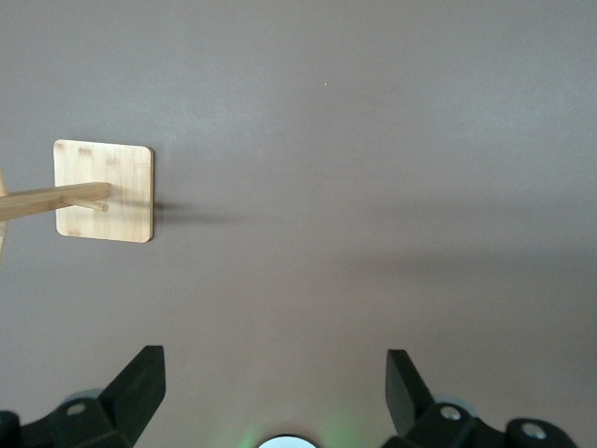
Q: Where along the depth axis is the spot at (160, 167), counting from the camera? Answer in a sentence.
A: Measured from the camera, the spot at (160, 167) is 62.1 centimeters away.
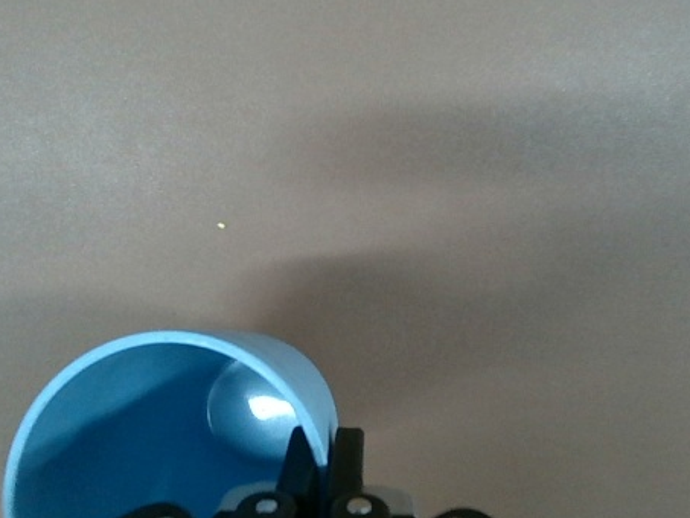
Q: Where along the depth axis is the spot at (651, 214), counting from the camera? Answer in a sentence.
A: Measured from the camera, the spot at (651, 214) is 26.5 centimeters away.
